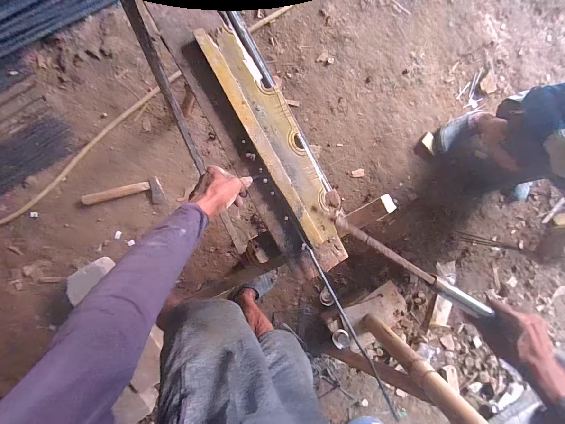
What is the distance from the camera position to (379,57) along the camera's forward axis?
131.3 cm

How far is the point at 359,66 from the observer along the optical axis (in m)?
1.279

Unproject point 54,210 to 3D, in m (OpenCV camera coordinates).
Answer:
(-1.107, -0.006, 1.301)

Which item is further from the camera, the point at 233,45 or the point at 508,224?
the point at 508,224

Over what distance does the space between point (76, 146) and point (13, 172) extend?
427 mm

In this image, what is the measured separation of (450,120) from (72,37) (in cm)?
185.0

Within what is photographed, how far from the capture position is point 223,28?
49.0cm

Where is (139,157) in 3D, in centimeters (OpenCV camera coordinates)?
(-71.1, -26.9, 132.8)

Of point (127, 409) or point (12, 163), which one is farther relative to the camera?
point (12, 163)

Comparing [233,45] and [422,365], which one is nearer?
[233,45]

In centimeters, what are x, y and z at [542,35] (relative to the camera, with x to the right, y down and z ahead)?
(137.5, -93.6, 141.9)

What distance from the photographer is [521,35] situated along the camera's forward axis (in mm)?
1429

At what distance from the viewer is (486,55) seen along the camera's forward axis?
4.481 ft

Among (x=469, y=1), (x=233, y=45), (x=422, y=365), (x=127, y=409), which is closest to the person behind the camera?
(x=233, y=45)

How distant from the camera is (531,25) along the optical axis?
1.419 metres

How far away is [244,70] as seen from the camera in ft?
1.621

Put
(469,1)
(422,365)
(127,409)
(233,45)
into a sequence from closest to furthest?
(233,45), (422,365), (127,409), (469,1)

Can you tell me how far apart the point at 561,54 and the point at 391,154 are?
3.569 feet

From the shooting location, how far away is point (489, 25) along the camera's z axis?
138.8cm

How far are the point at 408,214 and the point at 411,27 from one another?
0.952 metres

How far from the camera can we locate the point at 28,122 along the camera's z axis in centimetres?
127.0

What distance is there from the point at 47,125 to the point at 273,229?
4.609 ft

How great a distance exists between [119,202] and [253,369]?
112.6 centimetres
